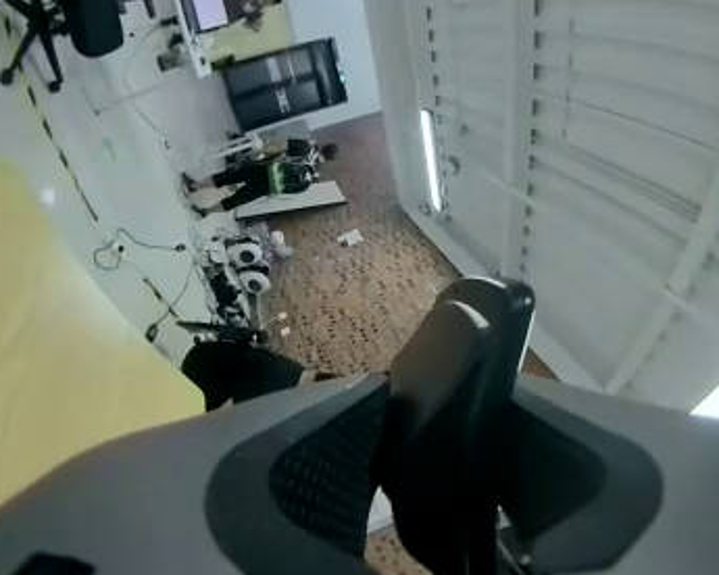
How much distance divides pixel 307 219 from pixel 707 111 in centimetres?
490.3

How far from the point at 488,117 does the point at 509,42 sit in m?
0.900

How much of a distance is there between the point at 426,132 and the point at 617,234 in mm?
2041

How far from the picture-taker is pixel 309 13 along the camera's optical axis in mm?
5342

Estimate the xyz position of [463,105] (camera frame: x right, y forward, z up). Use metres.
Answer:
(1.003, 2.652, 1.807)

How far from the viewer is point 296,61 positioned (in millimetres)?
6440

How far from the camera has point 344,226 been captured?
468.2 cm

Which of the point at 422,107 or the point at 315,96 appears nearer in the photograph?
the point at 422,107

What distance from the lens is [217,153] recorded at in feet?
12.629

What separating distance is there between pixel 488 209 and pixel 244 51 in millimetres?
4584

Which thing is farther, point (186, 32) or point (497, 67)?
point (497, 67)

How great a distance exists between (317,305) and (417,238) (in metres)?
1.569

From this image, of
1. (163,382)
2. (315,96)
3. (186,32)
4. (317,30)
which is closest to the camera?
(163,382)

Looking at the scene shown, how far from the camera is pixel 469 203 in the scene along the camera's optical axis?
348.5 centimetres

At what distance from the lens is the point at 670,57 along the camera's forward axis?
775 mm

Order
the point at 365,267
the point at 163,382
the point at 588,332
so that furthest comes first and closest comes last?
the point at 365,267, the point at 588,332, the point at 163,382

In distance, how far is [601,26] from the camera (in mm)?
1007

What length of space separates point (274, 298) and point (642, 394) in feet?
12.921

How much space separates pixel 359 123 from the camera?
25.570ft

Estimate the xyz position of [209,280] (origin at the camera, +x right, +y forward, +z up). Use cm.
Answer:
(-138.1, 289.0, 3.2)

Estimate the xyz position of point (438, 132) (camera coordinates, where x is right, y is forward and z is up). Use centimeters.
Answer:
(91.5, 335.8, 185.0)

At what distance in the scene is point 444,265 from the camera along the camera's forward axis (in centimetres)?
370.7

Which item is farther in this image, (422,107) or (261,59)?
(261,59)
